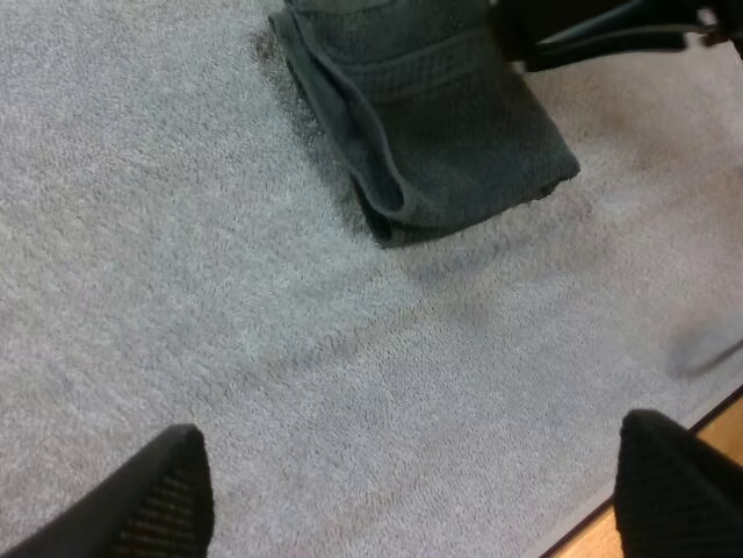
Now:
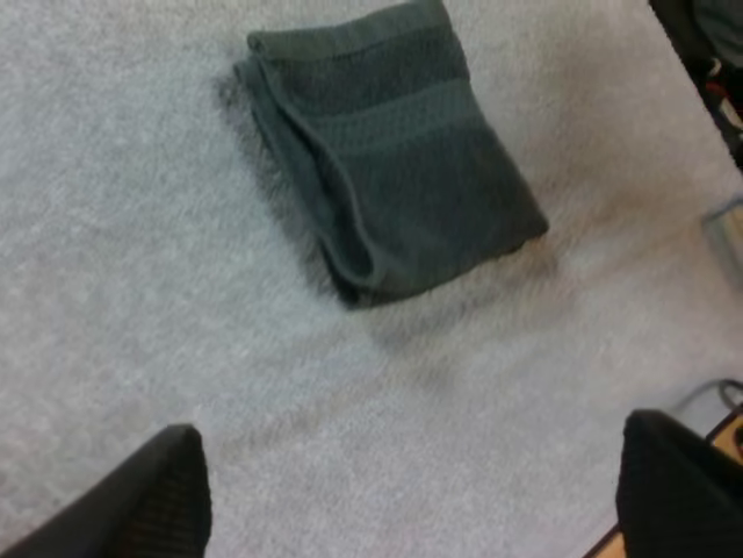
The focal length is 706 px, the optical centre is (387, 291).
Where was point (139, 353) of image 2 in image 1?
[189, 280]
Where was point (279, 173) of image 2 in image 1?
[314, 122]
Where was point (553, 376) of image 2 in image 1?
[588, 314]
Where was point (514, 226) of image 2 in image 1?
[545, 167]
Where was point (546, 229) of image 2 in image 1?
[577, 172]
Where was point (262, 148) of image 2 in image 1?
[298, 98]
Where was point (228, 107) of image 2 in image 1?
[264, 60]
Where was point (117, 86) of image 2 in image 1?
[163, 41]
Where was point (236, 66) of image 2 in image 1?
[271, 18]
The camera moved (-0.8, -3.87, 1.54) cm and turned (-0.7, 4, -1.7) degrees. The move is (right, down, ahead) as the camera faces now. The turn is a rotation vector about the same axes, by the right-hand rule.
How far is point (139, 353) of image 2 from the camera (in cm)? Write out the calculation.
Match in image 1: (189, 280)
Lens distortion: small
Without the rotation = (189, 280) rotated by (0.7, -4, 1.7) degrees = (135, 264)
Parallax in y = 264 - 353 = -89 px
Pixels from centre = 264 - 291 = -27 px
Depth = (focal length * move down - pixels from centre * move ahead) / parallax = (706 * (-3.87) - (-27) * 1.54) / (-89) = (-2732.22 - (-41.58)) / (-89) = -2690.64 / (-89) = 30.2 cm
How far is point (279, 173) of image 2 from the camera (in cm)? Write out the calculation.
Match in image 1: (314, 122)
Lens distortion: small
Without the rotation = (314, 122) rotated by (0.7, -4, 1.7) degrees = (269, 108)
Parallax in y = 108 - 173 = -65 px
Pixels from centre = 108 - 291 = -183 px
Depth = (focal length * move down - pixels from centre * move ahead) / parallax = (706 * (-3.87) - (-183) * 1.54) / (-65) = (-2732.22 - (-281.82)) / (-65) = -2450.4 / (-65) = 37.7 cm
